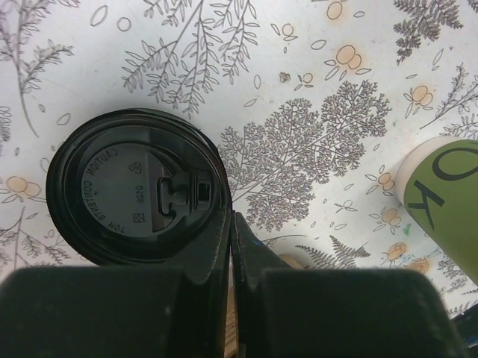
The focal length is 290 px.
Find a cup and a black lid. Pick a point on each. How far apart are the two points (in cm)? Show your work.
Cup: at (437, 177), depth: about 17.7 cm
Black lid: at (137, 179), depth: about 15.7 cm
Gap in the image plane: about 17.6 cm
Depth gap = 17.7 - 15.7 = 2.0 cm
Total distance = sqrt(gap in the image plane^2 + depth gap^2) = sqrt(17.6^2 + 2.0^2) = 17.7 cm
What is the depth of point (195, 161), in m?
0.16
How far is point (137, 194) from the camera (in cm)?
16.1
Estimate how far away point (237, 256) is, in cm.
8.8
